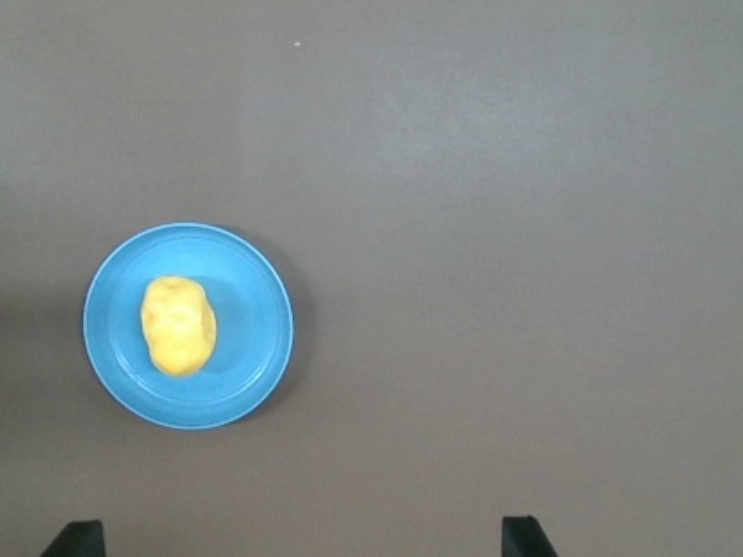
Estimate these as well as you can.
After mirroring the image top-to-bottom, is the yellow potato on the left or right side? left
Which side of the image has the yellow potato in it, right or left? left
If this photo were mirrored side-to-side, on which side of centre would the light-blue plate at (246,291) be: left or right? right
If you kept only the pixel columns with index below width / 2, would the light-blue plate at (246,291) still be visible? yes
